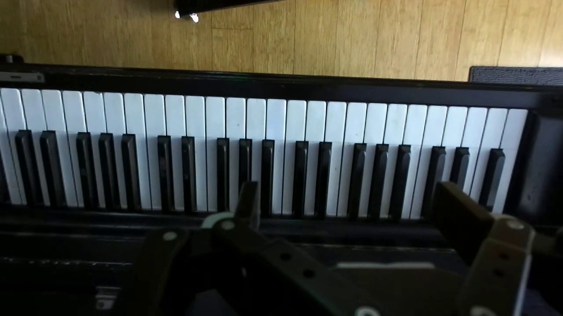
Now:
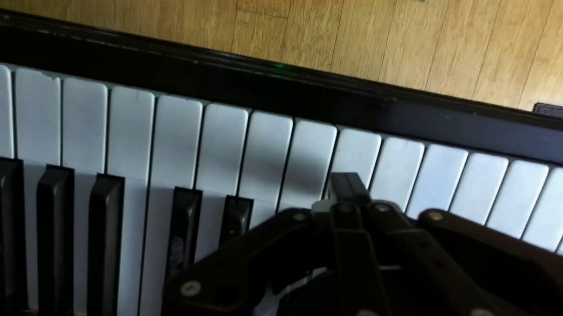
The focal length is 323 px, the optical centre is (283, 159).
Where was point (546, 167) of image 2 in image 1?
[326, 103]
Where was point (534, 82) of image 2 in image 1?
[466, 50]
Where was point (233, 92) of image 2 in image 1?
[178, 89]
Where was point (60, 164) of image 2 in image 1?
[106, 132]
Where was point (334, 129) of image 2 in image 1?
[224, 99]
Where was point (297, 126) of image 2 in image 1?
[207, 100]
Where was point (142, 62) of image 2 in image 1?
[136, 81]
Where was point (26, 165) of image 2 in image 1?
[91, 134]
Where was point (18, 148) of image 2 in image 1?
[88, 127]
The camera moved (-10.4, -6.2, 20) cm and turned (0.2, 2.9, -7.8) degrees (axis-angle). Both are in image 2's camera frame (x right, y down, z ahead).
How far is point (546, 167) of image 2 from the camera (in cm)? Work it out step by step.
In image 1: (326, 103)
Lens distortion: small
With the camera's turn undone = (326, 103) rotated by (-0.2, -2.9, 7.8) degrees = (317, 110)
Parallax in x = 317 - 546 = -229 px
Pixels from centre = 317 - 283 = 34 px
Depth = (focal length * move right - pixels from centre * move ahead) / parallax = (323 * (-10.4) - 34 * 20) / (-229) = (-3359.2 - 680) / (-229) = -4039.2 / (-229) = 17.6 cm
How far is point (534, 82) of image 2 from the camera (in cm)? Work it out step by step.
In image 1: (466, 50)
Lens distortion: small
With the camera's turn undone = (466, 50) rotated by (-0.2, -2.9, 7.8) degrees = (457, 78)
Parallax in x = 457 - 534 = -77 px
Pixels from centre = 457 - 283 = 174 px
Depth = (focal length * move right - pixels from centre * move ahead) / parallax = (323 * (-10.4) - 174 * 20) / (-77) = (-3359.2 - 3480) / (-77) = -6839.2 / (-77) = 88.8 cm
